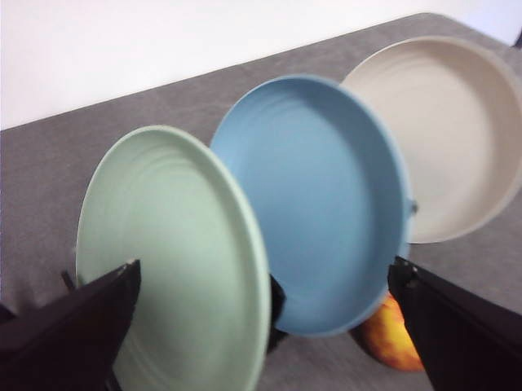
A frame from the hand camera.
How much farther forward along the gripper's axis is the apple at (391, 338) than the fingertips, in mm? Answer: Estimated 116mm.
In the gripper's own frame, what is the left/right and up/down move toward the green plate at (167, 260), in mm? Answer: Shift 68mm left and 59mm down.
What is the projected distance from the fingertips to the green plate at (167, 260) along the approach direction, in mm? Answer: 108mm.
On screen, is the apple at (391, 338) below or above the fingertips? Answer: The apple at (391, 338) appears below the fingertips in the frame.
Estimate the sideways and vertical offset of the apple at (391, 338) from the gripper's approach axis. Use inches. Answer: You'd move 3.8in right and 5.2in down.
